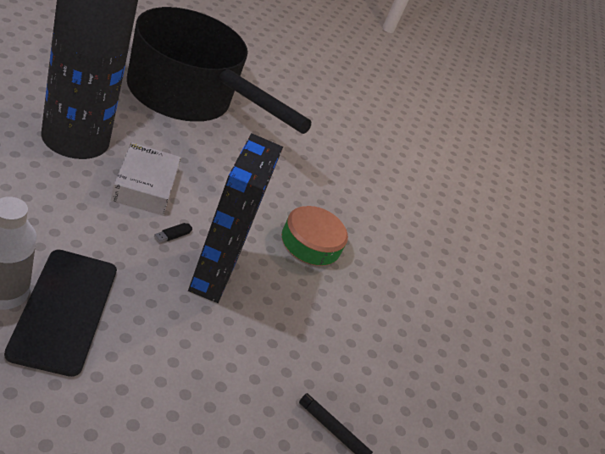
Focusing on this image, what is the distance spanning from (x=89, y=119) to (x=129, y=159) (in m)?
0.070

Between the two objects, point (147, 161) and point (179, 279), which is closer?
point (179, 279)

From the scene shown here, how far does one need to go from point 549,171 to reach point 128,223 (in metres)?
0.839

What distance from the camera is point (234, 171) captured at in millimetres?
692

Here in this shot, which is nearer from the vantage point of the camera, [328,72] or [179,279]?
[179,279]

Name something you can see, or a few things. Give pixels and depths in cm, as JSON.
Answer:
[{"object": "bottle", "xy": [5, 255], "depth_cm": 64.8}, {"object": "marker", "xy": [340, 431], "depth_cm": 71.7}, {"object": "phone", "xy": [62, 314], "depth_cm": 71.0}, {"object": "pot", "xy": [193, 84], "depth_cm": 99.1}]

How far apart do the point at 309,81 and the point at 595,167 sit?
0.617 meters

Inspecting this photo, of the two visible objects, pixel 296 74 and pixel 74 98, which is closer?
pixel 74 98

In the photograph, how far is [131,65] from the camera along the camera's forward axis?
1.025 m

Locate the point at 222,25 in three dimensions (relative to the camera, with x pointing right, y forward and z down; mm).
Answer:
(-128, 1095, -321)

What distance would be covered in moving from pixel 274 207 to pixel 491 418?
394 mm

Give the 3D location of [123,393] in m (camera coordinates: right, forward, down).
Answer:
(-0.176, 0.679, 0.164)

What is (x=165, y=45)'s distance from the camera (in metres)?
1.116

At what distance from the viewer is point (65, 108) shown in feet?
2.773

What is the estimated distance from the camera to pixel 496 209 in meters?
1.154

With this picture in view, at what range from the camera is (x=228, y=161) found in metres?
1.001

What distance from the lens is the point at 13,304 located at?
27.68 inches

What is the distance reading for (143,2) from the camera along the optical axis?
125.3cm
